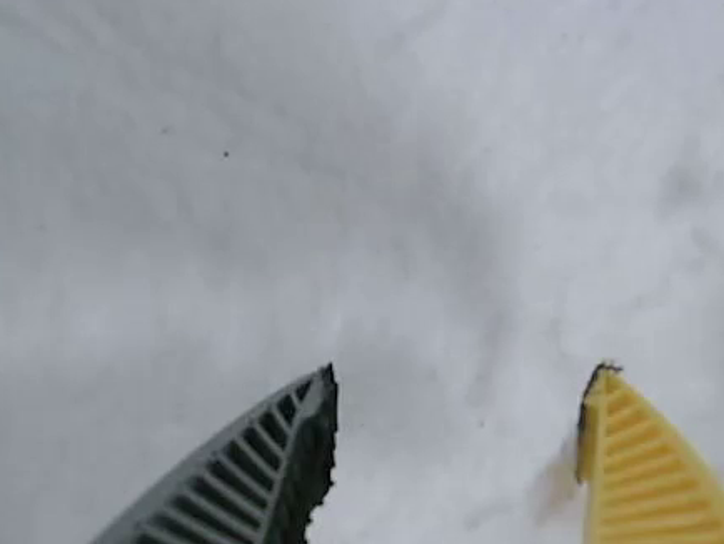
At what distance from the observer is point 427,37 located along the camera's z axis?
0.474 ft

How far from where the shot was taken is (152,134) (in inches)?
5.70

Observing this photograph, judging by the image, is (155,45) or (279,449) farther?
(155,45)

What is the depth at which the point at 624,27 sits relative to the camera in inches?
5.72

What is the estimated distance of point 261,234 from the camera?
5.78 inches

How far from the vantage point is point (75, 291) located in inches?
5.79

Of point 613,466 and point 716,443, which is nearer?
point 613,466

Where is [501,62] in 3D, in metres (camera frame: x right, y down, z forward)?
(0.027, -0.040, 0.145)

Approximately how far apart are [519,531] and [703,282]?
0.207ft

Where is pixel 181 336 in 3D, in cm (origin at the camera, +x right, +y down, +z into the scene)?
(-3.5, 1.3, 14.8)

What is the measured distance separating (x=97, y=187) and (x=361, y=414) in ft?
0.220

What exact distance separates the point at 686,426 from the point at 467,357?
0.157 ft

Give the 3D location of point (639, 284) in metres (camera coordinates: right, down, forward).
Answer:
(0.056, 0.003, 0.150)

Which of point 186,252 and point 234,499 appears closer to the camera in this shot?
point 234,499

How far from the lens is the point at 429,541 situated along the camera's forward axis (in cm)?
15.3

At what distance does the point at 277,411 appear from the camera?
11.8 centimetres

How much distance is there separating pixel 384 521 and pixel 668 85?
0.340 feet

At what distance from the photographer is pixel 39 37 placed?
143 mm

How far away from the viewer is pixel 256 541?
0.092 m

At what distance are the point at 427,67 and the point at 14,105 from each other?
3.06 inches

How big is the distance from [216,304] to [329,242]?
25 mm
